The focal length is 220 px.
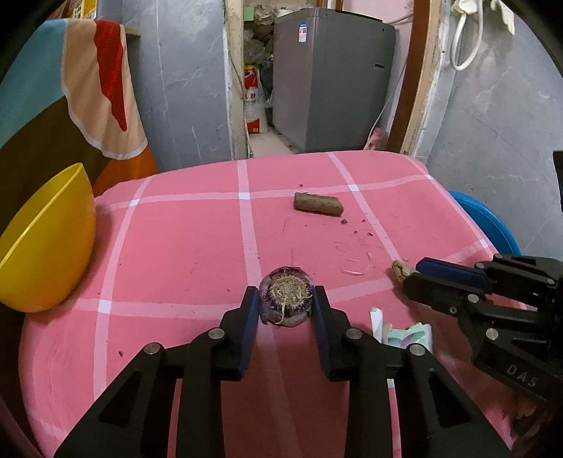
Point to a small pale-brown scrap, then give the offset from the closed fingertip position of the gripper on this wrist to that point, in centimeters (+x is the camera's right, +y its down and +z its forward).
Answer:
(399, 269), offset (7.5, -1.4, -0.7)

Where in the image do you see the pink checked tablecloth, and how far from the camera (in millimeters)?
[175, 246], 140 millimeters

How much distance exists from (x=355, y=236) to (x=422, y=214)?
79mm

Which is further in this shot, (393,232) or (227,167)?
(227,167)

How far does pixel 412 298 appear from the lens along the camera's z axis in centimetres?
11.4

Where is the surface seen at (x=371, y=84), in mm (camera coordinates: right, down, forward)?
(445, -770, 818)

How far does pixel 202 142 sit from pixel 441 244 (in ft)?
1.898

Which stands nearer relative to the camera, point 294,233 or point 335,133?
point 294,233

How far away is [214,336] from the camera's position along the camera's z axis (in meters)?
0.074

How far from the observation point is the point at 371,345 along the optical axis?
6.8 centimetres

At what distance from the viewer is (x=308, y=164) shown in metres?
0.221

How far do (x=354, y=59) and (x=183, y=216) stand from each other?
1.056 m

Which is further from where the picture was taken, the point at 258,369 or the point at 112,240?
the point at 112,240

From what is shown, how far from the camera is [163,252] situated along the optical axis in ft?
0.441

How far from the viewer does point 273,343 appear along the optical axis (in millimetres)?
106

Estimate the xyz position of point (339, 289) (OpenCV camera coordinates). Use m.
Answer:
(0.035, 0.032, 0.130)

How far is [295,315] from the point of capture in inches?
4.20

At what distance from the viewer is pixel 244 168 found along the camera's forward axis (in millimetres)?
209

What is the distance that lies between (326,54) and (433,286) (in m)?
0.997
